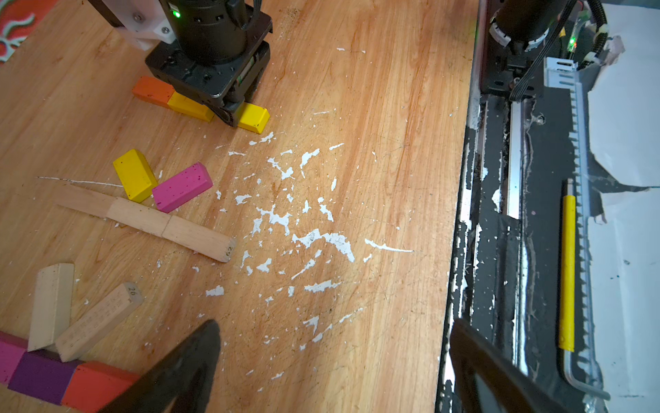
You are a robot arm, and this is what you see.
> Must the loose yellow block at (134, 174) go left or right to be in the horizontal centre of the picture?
right
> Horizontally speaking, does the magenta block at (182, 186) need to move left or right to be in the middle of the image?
right
